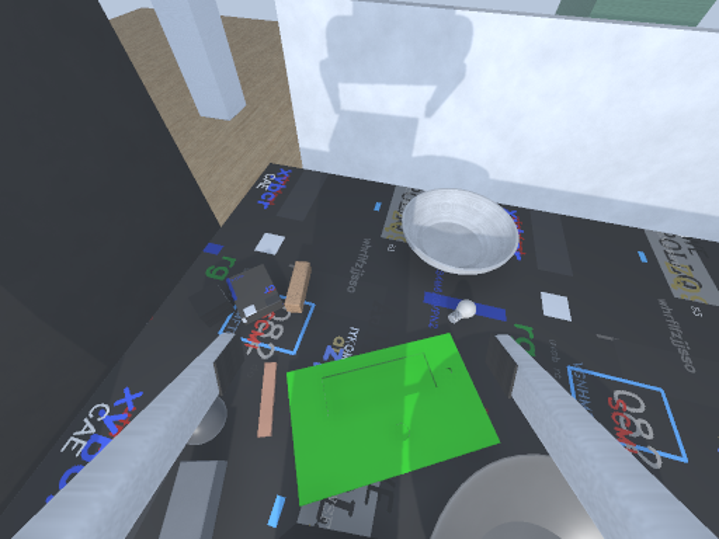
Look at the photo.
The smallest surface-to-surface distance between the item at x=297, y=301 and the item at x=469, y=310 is 7 inches.
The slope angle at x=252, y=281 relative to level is 0 deg.
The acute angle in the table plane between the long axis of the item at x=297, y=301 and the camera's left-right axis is 85 deg.
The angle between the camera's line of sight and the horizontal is 54 deg.
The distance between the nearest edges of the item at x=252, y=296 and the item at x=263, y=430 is 2 inches.
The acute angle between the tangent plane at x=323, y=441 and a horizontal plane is 0 deg.
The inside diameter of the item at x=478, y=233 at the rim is 6 inches.
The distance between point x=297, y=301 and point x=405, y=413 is 7 inches.
